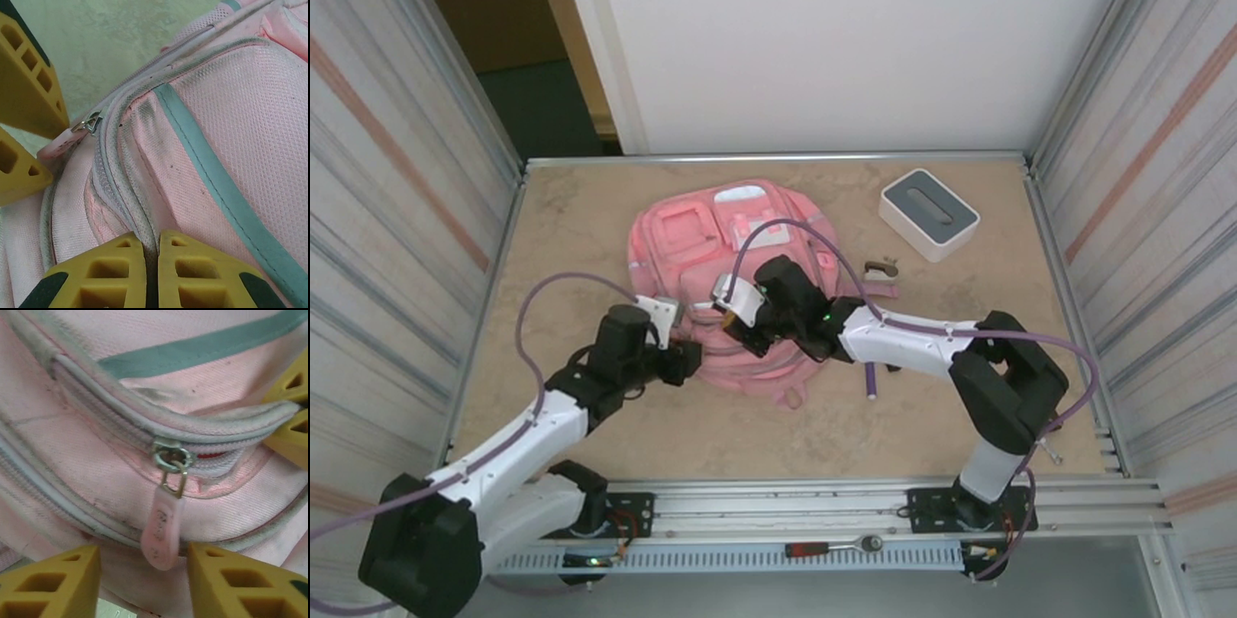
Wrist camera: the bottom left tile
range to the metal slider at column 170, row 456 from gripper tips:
40 mm
